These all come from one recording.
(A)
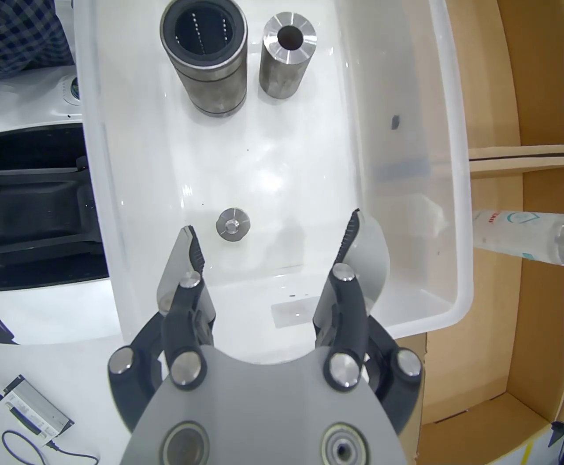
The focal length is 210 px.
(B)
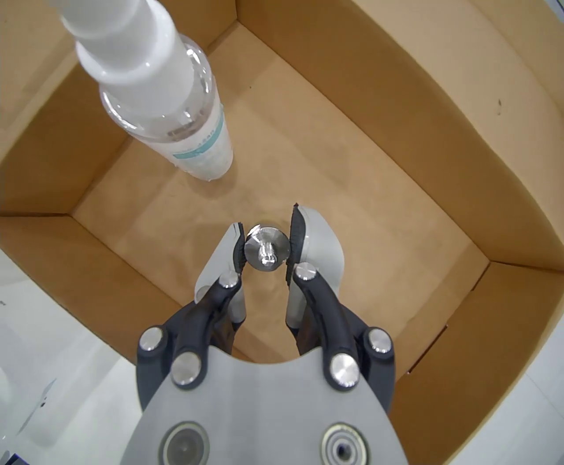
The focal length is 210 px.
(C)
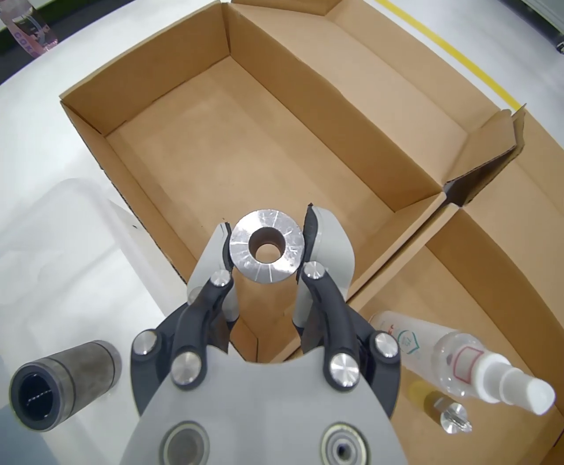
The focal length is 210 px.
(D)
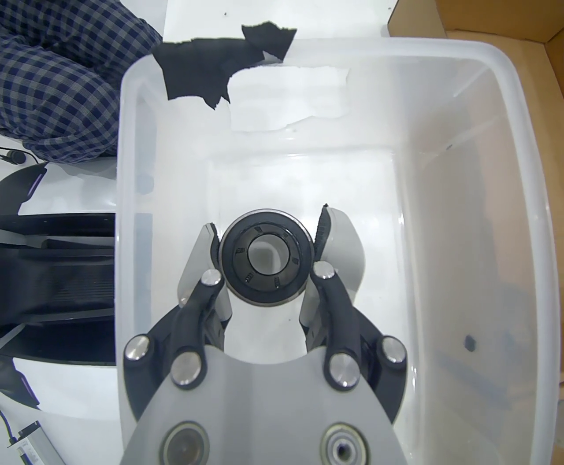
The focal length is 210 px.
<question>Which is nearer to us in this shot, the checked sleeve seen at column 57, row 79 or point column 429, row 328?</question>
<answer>point column 429, row 328</answer>
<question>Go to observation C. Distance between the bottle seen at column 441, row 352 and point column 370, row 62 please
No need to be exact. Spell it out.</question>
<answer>thirty-six centimetres</answer>
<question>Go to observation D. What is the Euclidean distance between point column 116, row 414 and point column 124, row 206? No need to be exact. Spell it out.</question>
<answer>fifty-six centimetres</answer>
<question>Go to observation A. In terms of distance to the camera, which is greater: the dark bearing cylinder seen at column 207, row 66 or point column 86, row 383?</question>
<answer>point column 86, row 383</answer>
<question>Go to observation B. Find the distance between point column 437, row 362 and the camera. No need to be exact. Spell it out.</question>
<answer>seventeen centimetres</answer>
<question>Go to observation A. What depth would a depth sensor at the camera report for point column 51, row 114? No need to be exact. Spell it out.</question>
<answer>thirty-six centimetres</answer>
